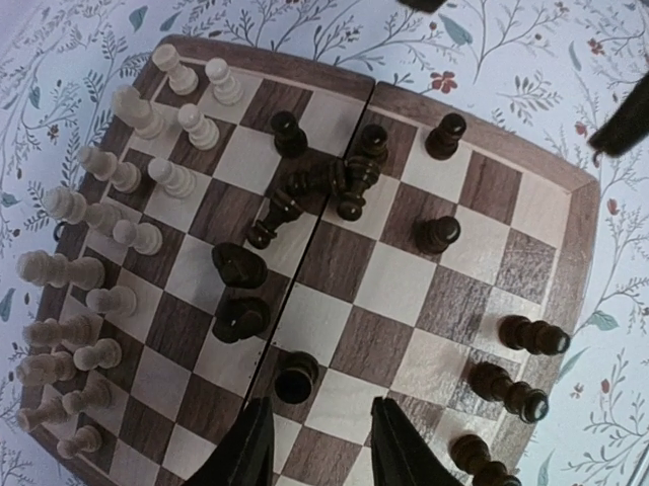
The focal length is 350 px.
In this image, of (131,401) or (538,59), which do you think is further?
(538,59)

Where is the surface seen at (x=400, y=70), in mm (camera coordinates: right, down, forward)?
(49, -105, 196)

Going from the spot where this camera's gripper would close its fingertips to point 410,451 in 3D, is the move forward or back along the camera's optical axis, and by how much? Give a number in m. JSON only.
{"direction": "back", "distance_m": 0.029}

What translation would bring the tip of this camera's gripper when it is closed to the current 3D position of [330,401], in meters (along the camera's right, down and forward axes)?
(0.003, 0.022, 0.050)

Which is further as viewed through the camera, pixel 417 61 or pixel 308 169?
pixel 417 61

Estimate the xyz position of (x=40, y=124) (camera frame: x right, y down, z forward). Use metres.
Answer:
(-0.235, -0.095, 0.212)

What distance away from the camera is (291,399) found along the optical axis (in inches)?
4.61

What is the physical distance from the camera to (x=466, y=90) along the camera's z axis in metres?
0.191

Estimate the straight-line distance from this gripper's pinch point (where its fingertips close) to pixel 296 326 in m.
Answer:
0.059

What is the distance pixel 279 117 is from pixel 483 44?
0.165m

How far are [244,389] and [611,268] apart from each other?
22.8cm

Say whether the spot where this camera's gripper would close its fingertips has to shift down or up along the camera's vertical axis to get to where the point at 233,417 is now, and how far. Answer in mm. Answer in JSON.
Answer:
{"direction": "down", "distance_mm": 33}

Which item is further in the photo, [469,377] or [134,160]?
[134,160]

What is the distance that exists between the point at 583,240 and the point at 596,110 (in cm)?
11.7

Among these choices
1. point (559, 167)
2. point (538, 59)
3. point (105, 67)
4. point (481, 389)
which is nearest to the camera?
point (481, 389)

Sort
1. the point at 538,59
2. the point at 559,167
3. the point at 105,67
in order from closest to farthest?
the point at 559,167 → the point at 538,59 → the point at 105,67

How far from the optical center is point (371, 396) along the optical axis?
0.144 meters

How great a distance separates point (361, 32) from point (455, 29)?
0.068 meters

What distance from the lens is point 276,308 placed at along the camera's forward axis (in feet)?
0.499

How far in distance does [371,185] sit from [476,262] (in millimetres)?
61

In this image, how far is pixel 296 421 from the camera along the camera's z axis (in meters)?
0.143

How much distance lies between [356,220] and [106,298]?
0.119 meters

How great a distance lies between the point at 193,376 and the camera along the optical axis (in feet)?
0.490

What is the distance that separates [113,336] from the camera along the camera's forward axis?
0.155 m

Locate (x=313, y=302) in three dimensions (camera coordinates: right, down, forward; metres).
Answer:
(-0.003, 0.028, 0.151)

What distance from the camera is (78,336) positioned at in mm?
149

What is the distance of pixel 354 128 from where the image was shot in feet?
0.536
